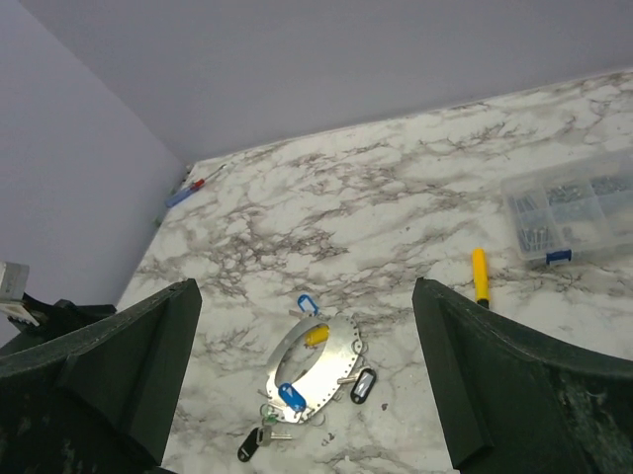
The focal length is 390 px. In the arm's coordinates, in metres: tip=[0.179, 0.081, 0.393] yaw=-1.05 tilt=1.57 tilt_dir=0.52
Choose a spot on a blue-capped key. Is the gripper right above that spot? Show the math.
Blue-capped key: at (293, 399)
Where the gripper would land: (471, 465)
Offset right in the image ≈ -0.214 m
Offset up in the image ≈ 0.096 m
Image right, in the arm's axes = (cos(yaw), sin(yaw)) = (cos(-1.05), sin(-1.05)) = (0.498, -0.867)
Image up, in the arm's axes = (-sin(yaw), cos(yaw)) = (0.867, 0.498)
Move = offset right × image right + offset up × image up = -0.214 × (0.498, -0.867) + 0.096 × (0.867, 0.498) = (-0.023, 0.233) m
Target = tip + move = (0.179, 0.081) + (-0.023, 0.233) = (0.156, 0.314) m
Distance to move = √((-0.023)² + 0.233²) = 0.234 m
Lined up (within 0.02 m)? 0.234 ≥ 0.02, so no
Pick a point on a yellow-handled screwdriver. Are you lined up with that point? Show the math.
Yellow-handled screwdriver: at (480, 274)
Where the gripper would land: (471, 465)
Offset right in the image ≈ 0.067 m
Offset up in the image ≈ 0.216 m
Image right, in the arm's axes = (cos(yaw), sin(yaw)) = (cos(-1.05), sin(-1.05)) = (0.498, -0.867)
Image up, in the arm's axes = (-sin(yaw), cos(yaw)) = (0.867, 0.498)
Move = offset right × image right + offset up × image up = 0.067 × (0.498, -0.867) + 0.216 × (0.867, 0.498) = (0.221, 0.049) m
Target = tip + move = (0.179, 0.081) + (0.221, 0.049) = (0.400, 0.130) m
Distance to move = √(0.221² + 0.049²) = 0.226 m
Lined up (within 0.02 m)? 0.226 ≥ 0.02, so no
